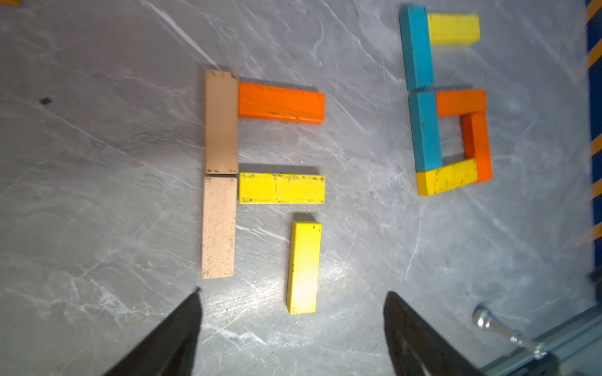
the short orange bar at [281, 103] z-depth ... 20.9 cm
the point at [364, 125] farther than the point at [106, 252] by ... 6.8 cm
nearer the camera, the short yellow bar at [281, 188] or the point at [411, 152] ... The short yellow bar at [281, 188]
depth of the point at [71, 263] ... 17.7 cm
